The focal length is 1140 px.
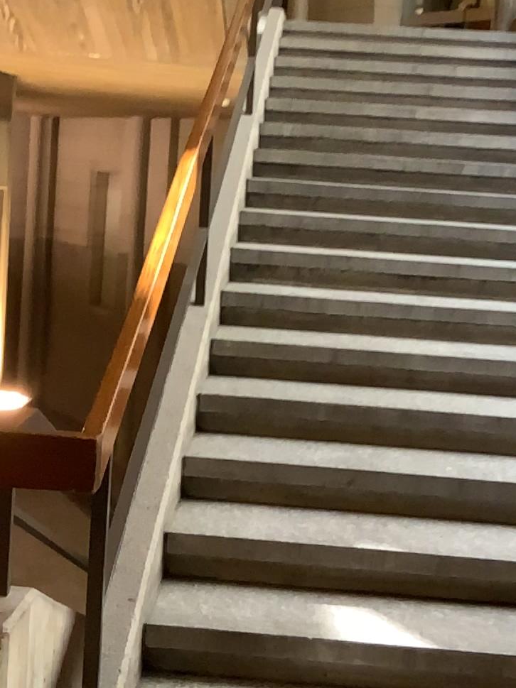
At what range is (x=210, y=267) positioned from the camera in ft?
13.8

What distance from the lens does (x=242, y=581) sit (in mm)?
3546

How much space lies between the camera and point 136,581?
3337 mm

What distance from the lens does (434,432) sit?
408cm

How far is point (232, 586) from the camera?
3525 mm

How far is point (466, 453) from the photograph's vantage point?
4.01 metres

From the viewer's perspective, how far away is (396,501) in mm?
3819

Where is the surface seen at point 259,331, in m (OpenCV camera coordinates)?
(0.00, -0.05, 4.56)

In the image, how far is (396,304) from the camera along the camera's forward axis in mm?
4745

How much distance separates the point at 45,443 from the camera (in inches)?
102
